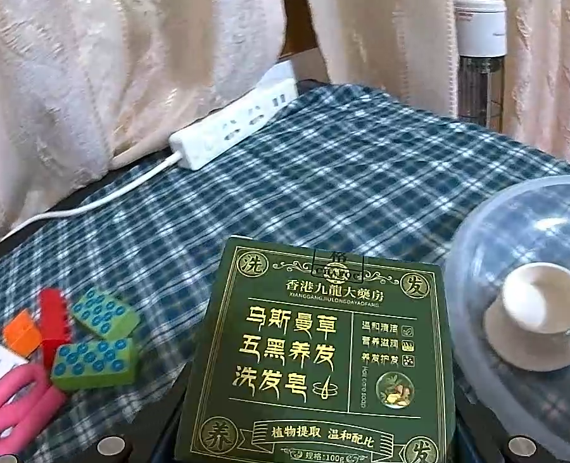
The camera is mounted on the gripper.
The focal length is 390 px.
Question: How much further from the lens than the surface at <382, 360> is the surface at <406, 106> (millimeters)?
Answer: The additional distance from the camera to the surface at <406, 106>, beyond the surface at <382, 360>, is 359 mm.

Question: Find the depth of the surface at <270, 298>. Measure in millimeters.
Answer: Relative to the camera, the surface at <270, 298> sits at a depth of 100 mm.

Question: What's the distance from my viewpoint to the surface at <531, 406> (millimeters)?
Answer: The distance from the camera to the surface at <531, 406> is 151 mm.

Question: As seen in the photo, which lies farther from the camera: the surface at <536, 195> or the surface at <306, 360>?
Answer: Given the surface at <536, 195> and the surface at <306, 360>, the farther one from the lens is the surface at <536, 195>.

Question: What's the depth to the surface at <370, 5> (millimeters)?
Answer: The estimated depth of the surface at <370, 5> from the camera is 513 mm.

